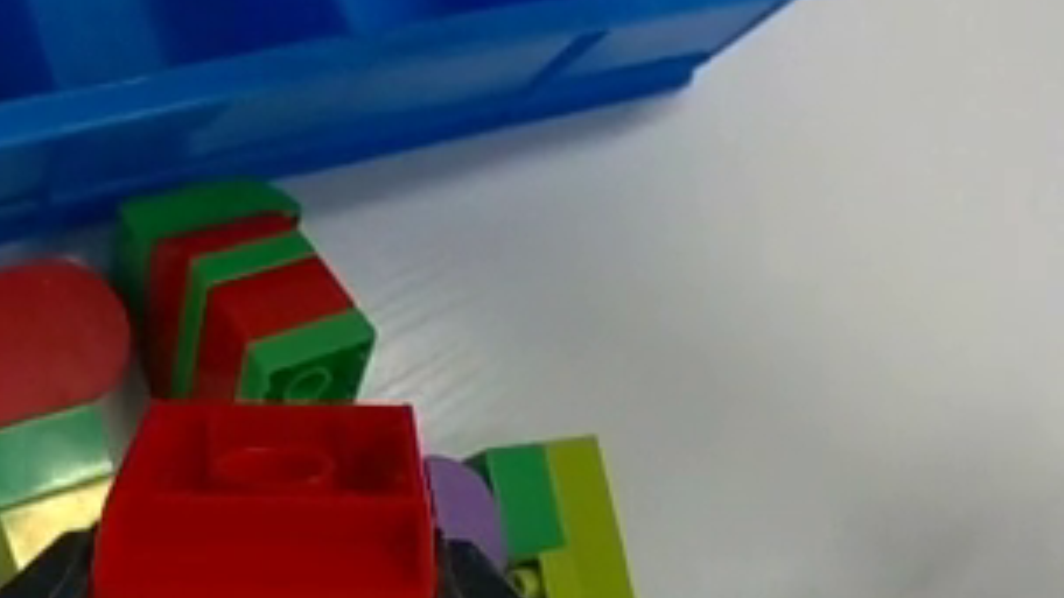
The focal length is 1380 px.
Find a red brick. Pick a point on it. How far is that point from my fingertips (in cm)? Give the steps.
Where the fingertips would meet: pixel (269, 564), depth ≈ 14.9 cm
Red brick: pixel (257, 582), depth ≈ 12.3 cm
Forward = object depth − fingertip depth = 12.3 − 14.9 = -2.6 cm
Right of the fingertips ≈ 0.0 cm
Down from the fingertips ≈ -0.2 cm
Total distance = √(forward² + right² + down²) = √((-2.6)² + 0.0² + (-0.2)²) = 2.6 cm
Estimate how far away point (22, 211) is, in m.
0.353
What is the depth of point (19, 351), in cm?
33.7
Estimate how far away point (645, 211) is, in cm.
46.7
